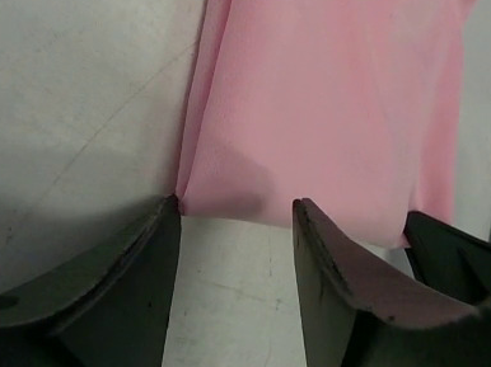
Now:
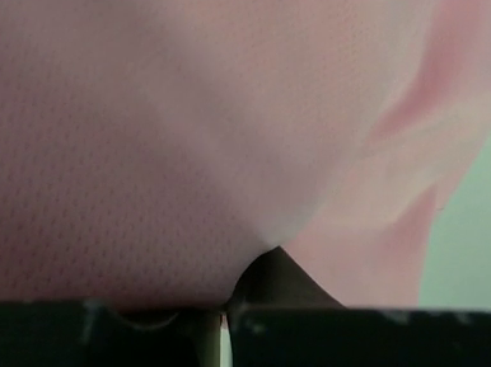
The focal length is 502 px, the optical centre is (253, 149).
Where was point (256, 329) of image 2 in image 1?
on the gripper
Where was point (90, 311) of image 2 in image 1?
on the gripper
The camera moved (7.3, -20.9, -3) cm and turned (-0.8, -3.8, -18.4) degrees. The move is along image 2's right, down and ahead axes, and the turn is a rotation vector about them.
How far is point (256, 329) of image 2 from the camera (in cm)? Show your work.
Match in image 1: it moves with the camera, so can't triangulate
Estimated depth ~ 3.2 cm
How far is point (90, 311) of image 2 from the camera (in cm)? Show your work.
Match in image 1: it moves with the camera, so can't triangulate
Estimated depth ~ 3.3 cm
